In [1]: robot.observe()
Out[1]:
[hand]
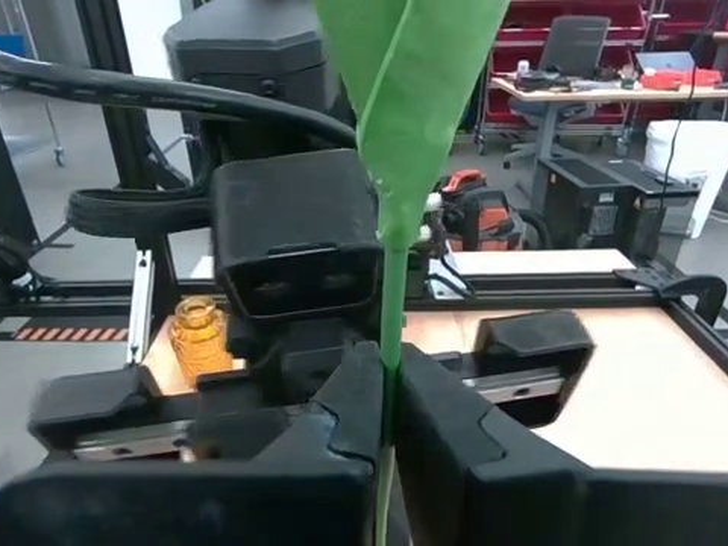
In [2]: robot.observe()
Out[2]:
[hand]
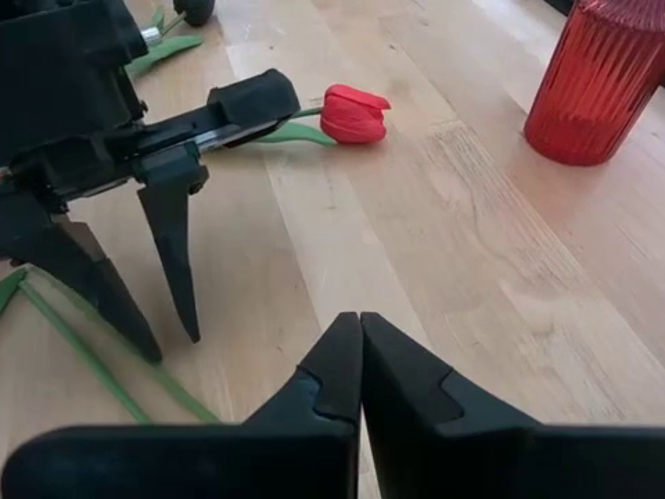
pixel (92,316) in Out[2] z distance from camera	0.7 ft
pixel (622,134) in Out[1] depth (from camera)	11.8 ft
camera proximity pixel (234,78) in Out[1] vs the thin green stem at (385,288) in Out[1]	the thin green stem at (385,288) in Out[1]
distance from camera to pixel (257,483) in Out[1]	0.1 ft
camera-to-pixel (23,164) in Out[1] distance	13.7 ft
